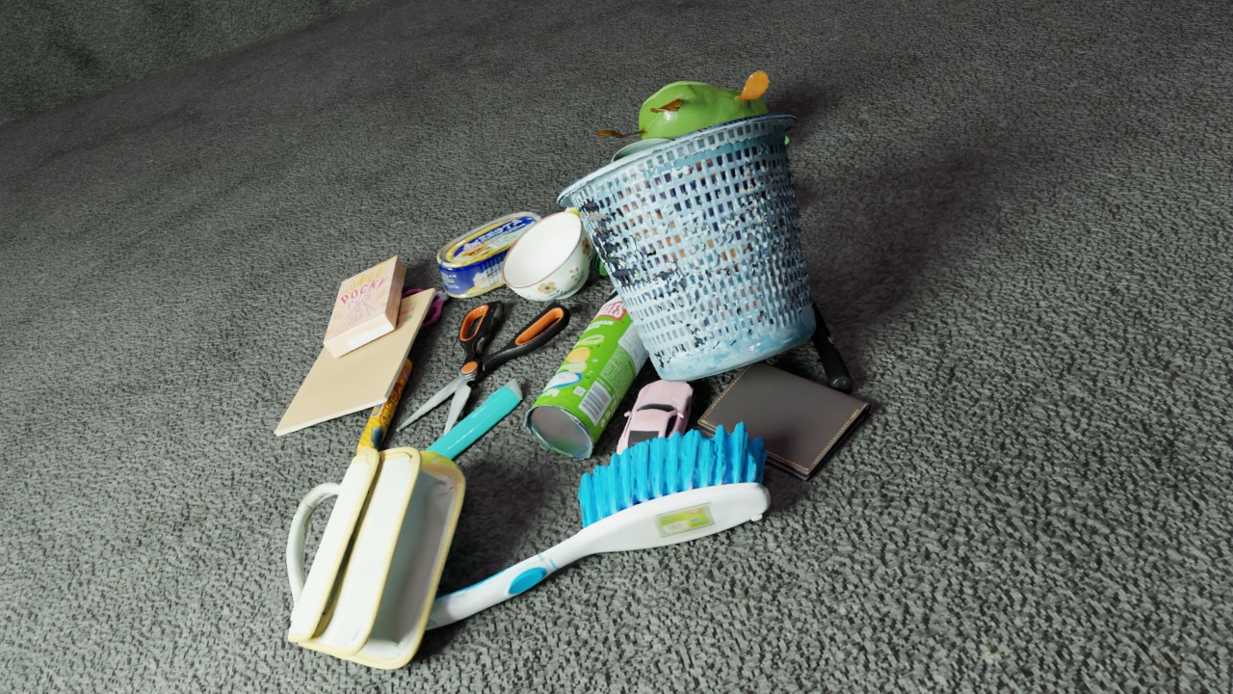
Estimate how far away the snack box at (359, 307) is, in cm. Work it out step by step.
Edge pixels: (397, 256), (333, 357)
True size ~ 14.7 cm
Apparent size = sqrt((397 - 333)**2 + (357 - 256)**2) = 120 px
Focal length ~ 880 px
Depth = focal length * true size / apparent size = 880 * 14.7 / 120 = 107.8 cm
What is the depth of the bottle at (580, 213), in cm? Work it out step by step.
Edge pixels: (571, 207), (604, 259)
True size ~ 7.8 cm
Apparent size = sqrt((604 - 571)**2 + (259 - 207)**2) = 62 px
Depth = focal length * true size / apparent size = 880 * 7.8 / 62 = 110.7 cm
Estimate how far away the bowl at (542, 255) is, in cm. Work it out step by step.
Edge pixels: (551, 214), (550, 300)
True size ~ 10.1 cm
Apparent size = sqrt((551 - 550)**2 + (300 - 214)**2) = 86 px
Depth = focal length * true size / apparent size = 880 * 10.1 / 86 = 103.3 cm
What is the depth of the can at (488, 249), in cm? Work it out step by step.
Edge pixels: (436, 260), (540, 217)
True size ~ 14.1 cm
Apparent size = sqrt((540 - 436)**2 + (260 - 217)**2) = 113 px
Depth = focal length * true size / apparent size = 880 * 14.1 / 113 = 109.8 cm
